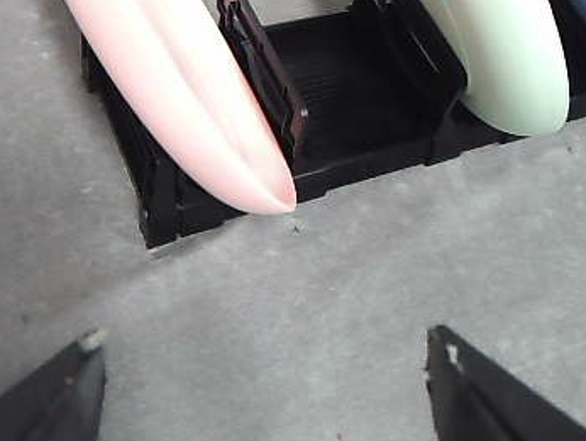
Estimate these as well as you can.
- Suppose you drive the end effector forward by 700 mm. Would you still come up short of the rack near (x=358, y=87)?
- No.
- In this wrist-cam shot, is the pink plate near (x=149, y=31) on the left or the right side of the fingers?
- Left, that's it.
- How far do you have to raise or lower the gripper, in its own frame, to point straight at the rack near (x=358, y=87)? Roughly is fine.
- Go 46 mm down.
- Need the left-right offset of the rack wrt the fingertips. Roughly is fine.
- Best guess: 55 mm to the right.
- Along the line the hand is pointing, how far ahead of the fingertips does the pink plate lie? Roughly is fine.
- The pink plate: 164 mm.
